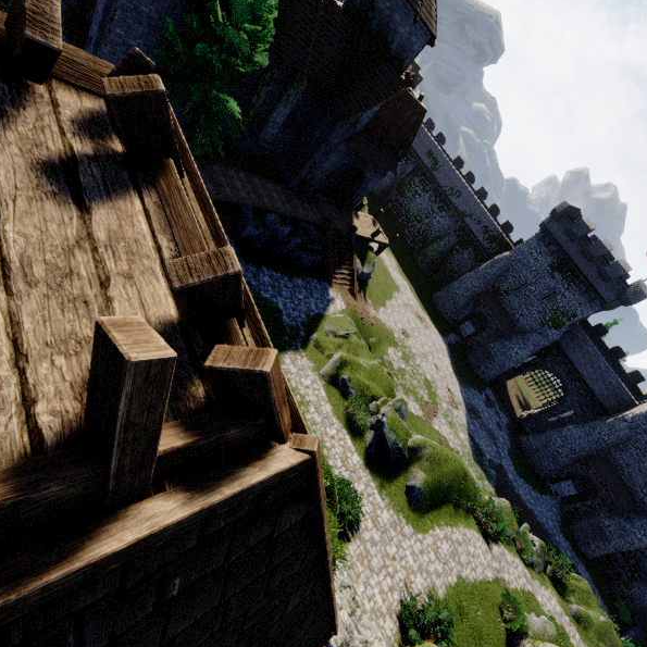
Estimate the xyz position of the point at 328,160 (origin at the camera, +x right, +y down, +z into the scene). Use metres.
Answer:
(0.38, -10.85, 23.19)

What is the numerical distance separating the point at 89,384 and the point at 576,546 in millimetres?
47140

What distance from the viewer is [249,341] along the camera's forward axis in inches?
80.1

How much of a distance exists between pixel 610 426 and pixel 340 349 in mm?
30631

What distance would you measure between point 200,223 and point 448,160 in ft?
168

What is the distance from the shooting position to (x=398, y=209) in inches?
2019

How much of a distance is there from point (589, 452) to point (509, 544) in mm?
18794

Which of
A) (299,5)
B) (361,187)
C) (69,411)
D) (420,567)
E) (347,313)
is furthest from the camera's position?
(361,187)

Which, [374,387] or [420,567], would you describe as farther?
[374,387]

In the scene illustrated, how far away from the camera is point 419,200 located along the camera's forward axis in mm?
49134

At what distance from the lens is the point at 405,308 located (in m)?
36.4

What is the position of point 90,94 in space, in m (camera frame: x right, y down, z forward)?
(-1.51, -1.50, 2.29)

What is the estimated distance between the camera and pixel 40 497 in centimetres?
104

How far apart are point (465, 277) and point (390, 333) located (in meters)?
16.2

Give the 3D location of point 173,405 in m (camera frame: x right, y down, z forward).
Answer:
(-0.66, 0.36, 1.54)

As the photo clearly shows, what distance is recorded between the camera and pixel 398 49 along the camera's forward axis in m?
22.1

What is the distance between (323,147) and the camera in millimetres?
22850

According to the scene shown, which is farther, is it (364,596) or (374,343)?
(374,343)

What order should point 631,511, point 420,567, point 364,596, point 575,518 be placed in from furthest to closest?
point 575,518 → point 631,511 → point 420,567 → point 364,596

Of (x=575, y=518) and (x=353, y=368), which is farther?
(x=575, y=518)

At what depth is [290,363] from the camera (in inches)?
711

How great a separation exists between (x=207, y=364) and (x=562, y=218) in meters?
43.4

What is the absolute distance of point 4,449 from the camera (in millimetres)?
1114
